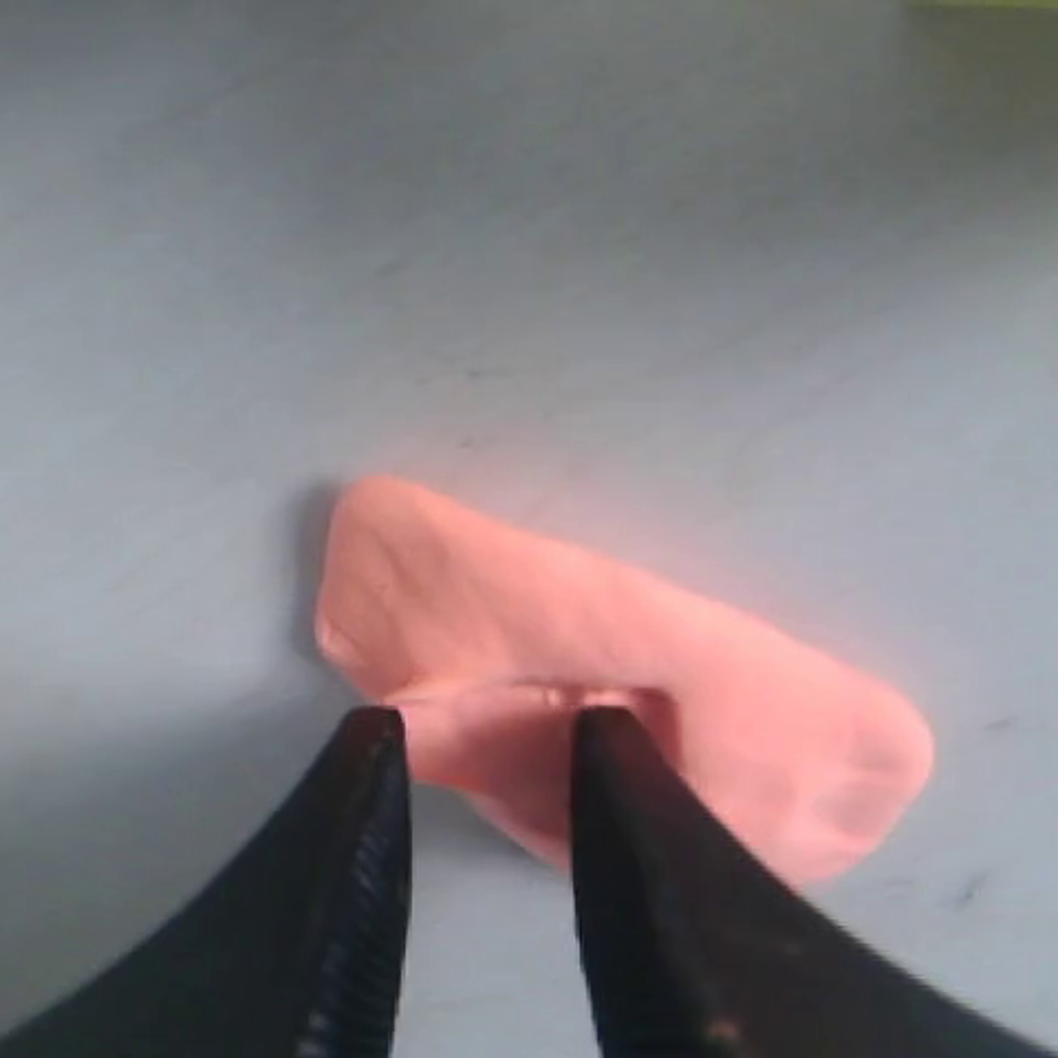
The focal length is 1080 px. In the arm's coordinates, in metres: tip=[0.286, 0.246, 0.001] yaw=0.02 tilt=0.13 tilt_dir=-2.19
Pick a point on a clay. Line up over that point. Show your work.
Clay: pixel (481, 627)
Spot straight below the gripper: (498, 759)
Gap right in the image ≈ -0.003 m
Gap up in the image ≈ 0.016 m
Image right, in the arm's axes = (cos(yaw), sin(yaw)) = (cos(0.02), sin(0.02)) = (1.000, 0.020)
Image up, in the arm's axes = (-sin(yaw), cos(yaw)) = (-0.020, 1.000)
Move = gap right · image right + gap up · image up = -0.003 · (1.000, 0.020) + 0.016 · (-0.020, 1.000) = (-0.003, 0.016) m
New position = tip + move = (0.286, 0.246) + (-0.003, 0.016) = (0.283, 0.262) m
Distance to move = √((-0.003)² + 0.016²) = 0.016 m
Already lined up (within 0.02 m)? 0.016 < 0.02, so yes
